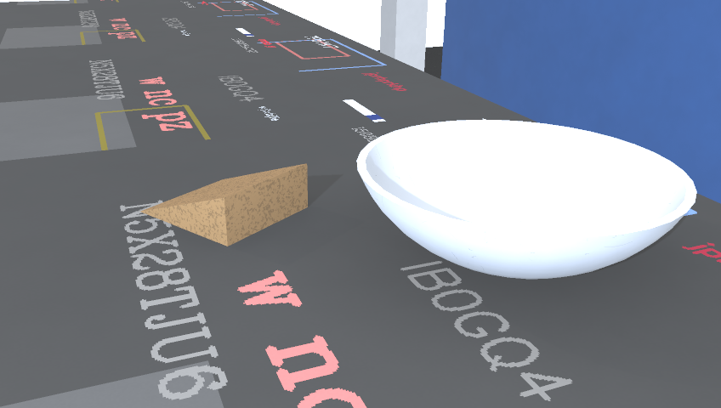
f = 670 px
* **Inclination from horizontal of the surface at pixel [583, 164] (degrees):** 56°
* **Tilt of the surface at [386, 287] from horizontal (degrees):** 0°
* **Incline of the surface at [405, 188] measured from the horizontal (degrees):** 46°
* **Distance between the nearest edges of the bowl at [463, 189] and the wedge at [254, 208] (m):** 0.027 metres
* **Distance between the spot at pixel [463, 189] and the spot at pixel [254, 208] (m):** 0.084 metres
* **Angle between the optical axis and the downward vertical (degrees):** 67°
